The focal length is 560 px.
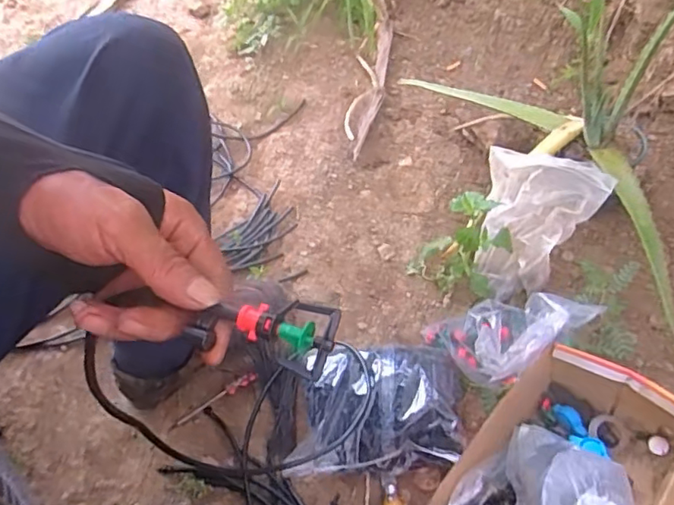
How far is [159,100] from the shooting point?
0.489 m

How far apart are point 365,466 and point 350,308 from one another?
24.4 centimetres

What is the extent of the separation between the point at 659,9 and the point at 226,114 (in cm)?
81.3

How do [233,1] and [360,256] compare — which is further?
[233,1]

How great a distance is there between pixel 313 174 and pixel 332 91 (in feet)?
0.804

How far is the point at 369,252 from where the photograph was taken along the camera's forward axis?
2.975 ft

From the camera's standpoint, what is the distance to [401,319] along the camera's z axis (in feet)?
2.683

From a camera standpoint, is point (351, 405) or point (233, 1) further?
point (233, 1)

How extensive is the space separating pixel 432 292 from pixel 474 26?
0.691 meters

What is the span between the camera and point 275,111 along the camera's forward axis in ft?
3.748

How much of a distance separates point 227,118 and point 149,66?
0.669m

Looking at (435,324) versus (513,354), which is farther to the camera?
(435,324)

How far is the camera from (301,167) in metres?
1.031

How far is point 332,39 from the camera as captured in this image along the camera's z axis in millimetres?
1283

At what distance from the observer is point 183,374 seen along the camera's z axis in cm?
77.1

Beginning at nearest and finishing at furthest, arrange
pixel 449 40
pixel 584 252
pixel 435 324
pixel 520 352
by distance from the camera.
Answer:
pixel 520 352
pixel 435 324
pixel 584 252
pixel 449 40

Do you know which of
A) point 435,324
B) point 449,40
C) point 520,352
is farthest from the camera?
point 449,40

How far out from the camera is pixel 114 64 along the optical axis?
469mm

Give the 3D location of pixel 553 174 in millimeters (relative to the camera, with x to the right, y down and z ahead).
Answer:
(312, -112, 802)

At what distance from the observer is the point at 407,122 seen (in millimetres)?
1081

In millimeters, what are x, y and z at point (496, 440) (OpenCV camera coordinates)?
(175, 208, 613)

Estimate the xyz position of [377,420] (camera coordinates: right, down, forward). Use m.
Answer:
(0.049, 0.202, 0.669)

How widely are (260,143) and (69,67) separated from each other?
66.1 centimetres
